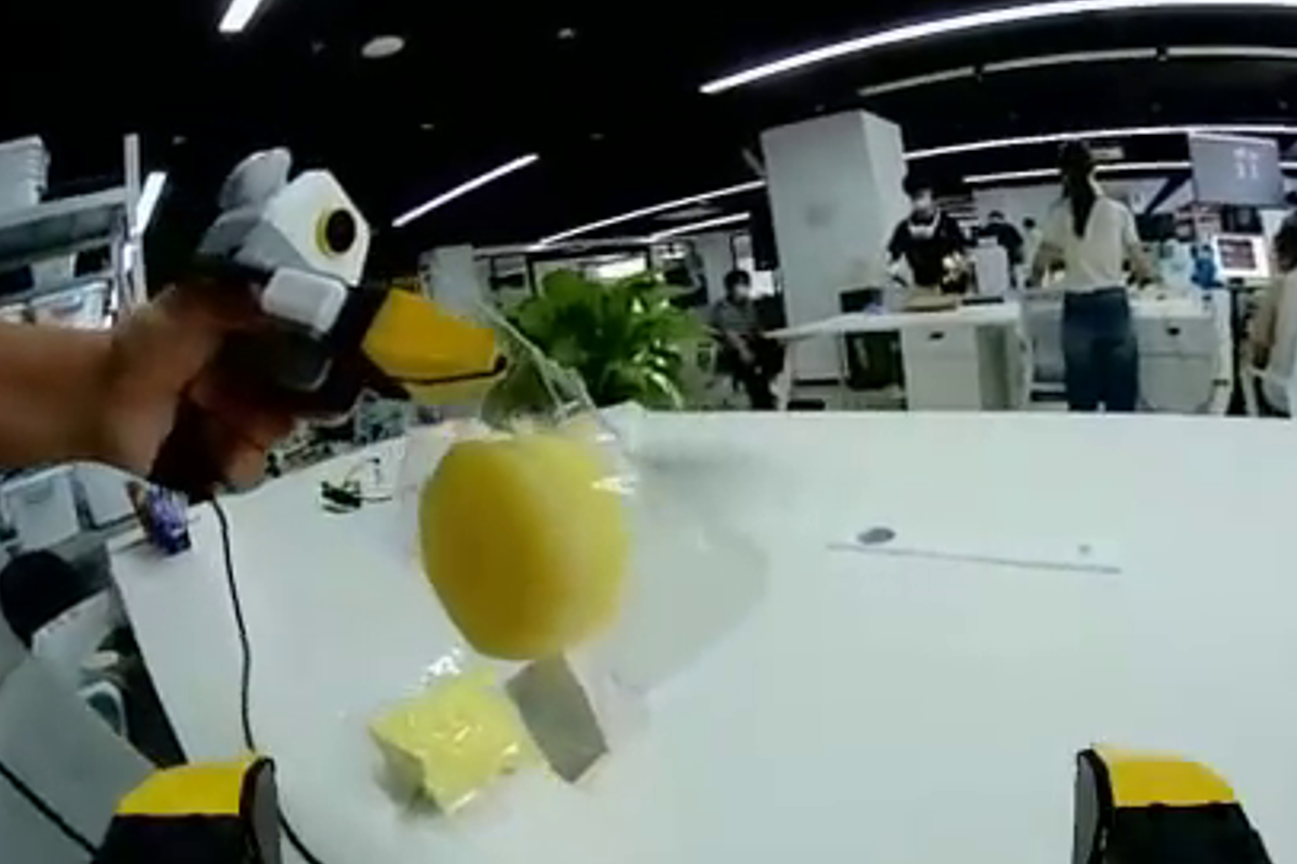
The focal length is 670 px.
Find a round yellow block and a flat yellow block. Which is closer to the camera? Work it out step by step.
Round yellow block: at (521, 537), depth ≈ 18.5 cm
Flat yellow block: at (447, 738), depth ≈ 36.5 cm
Compare the depths: 18.5 < 36.5
Closer: round yellow block
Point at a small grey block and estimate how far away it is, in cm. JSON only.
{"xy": [568, 709], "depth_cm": 20.0}
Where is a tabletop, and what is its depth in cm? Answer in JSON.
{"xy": [992, 769], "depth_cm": 31.5}
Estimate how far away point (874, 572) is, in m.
0.612
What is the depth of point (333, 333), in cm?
21.8
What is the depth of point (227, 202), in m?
0.248
